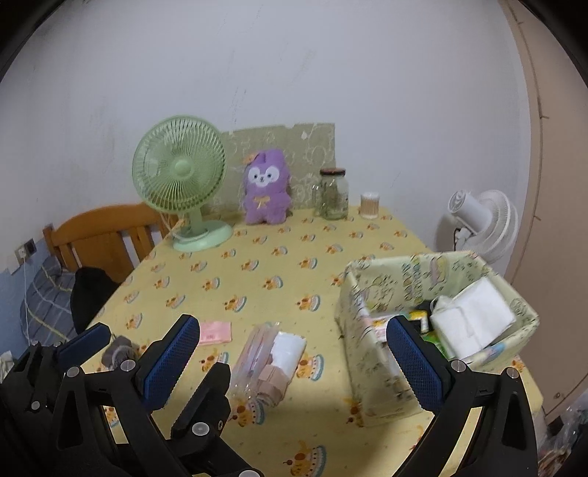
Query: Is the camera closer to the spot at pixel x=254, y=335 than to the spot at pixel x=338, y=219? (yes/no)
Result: Yes
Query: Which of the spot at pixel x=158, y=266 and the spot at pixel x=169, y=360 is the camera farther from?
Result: spot at pixel x=158, y=266
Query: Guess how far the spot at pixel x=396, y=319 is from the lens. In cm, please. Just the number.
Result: 10.1
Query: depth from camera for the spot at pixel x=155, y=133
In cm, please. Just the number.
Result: 34.8
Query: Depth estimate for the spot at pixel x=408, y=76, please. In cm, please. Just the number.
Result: 51.1
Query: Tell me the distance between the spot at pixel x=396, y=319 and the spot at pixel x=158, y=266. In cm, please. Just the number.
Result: 52.3
